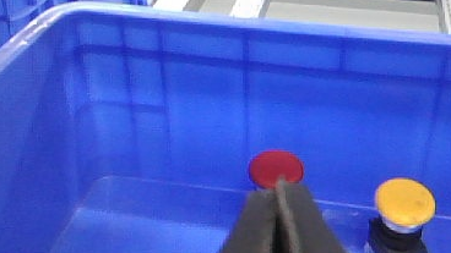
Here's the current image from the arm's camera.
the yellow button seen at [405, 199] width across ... 1.4 in
